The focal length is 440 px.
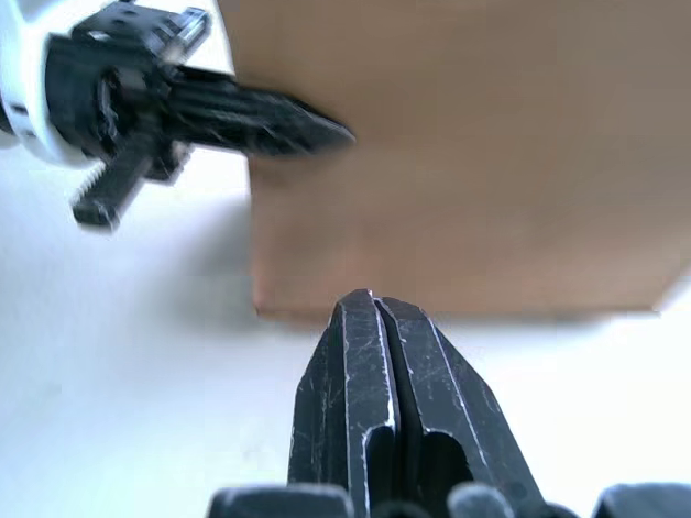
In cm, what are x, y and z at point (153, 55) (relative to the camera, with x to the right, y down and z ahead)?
(-7.3, -7.7, 16.2)

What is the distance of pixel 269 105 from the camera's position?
15.0cm

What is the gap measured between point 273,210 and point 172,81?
0.06 meters

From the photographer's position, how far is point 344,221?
0.587 ft

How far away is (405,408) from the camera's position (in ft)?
0.20

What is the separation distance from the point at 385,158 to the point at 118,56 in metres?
0.11

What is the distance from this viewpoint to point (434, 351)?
0.232ft

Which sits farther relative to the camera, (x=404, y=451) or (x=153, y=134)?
(x=153, y=134)

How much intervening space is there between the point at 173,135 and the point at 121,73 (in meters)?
0.03

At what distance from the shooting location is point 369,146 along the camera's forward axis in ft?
0.52

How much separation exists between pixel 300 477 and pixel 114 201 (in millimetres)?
125

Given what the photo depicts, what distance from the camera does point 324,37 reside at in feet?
0.45

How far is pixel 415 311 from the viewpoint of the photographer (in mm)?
80

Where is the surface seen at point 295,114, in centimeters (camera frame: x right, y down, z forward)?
(-1.7, -5.0, 14.9)

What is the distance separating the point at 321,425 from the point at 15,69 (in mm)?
175

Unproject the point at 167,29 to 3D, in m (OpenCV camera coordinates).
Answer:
(-0.074, -0.096, 0.179)

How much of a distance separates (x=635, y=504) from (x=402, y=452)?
2.8cm

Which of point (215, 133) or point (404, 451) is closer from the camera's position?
point (404, 451)

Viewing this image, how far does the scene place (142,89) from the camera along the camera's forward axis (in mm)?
163

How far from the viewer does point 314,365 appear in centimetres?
7.1

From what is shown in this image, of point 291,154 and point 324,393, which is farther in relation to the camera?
point 291,154
